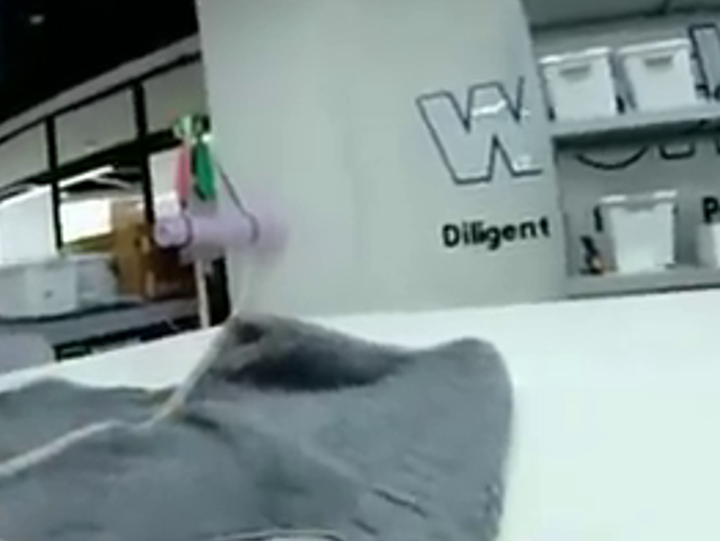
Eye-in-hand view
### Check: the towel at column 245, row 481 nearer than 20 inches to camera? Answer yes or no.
Yes

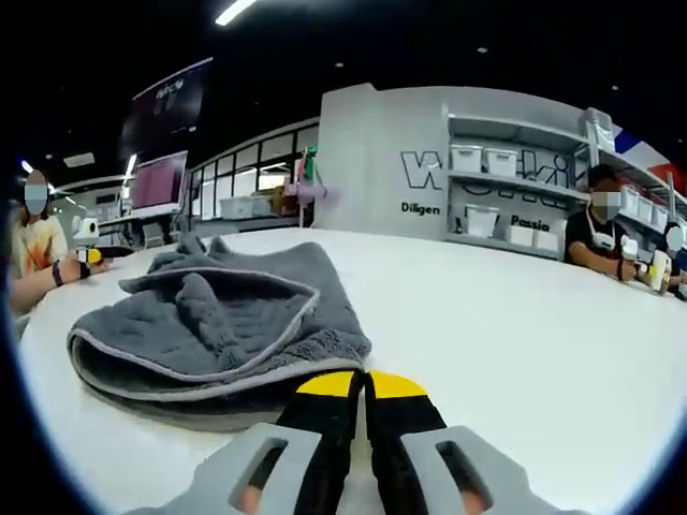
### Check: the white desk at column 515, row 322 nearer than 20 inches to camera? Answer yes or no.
Yes

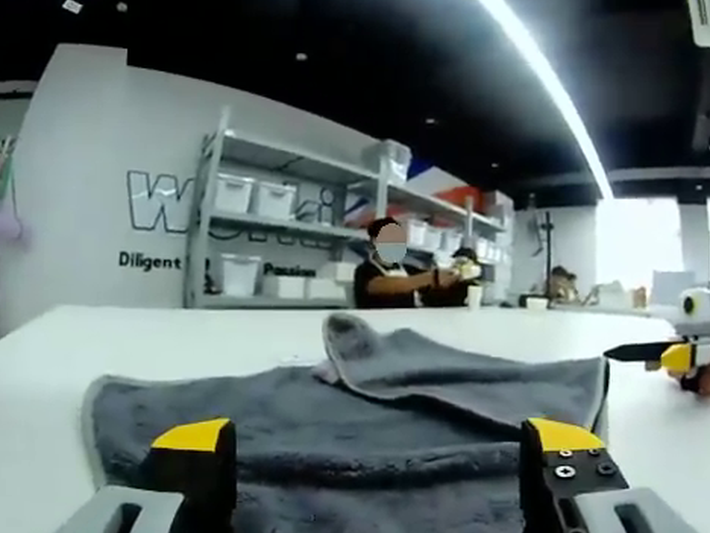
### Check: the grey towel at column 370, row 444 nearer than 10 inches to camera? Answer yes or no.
Yes

